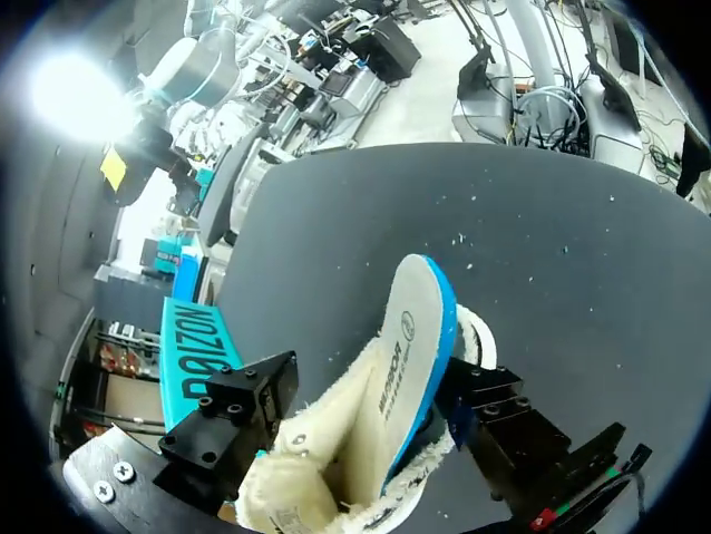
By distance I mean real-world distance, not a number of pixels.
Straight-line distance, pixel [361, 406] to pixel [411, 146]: 10.1 inches.
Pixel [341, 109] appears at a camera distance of 62.0 inches.
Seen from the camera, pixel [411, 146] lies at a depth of 9.4 inches.
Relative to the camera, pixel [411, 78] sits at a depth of 56.5 inches.
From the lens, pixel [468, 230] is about 6.8 inches away.
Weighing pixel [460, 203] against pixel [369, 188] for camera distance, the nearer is pixel [460, 203].
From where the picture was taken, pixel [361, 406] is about 4.9 inches away.
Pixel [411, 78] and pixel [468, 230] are 79.2 inches apart.
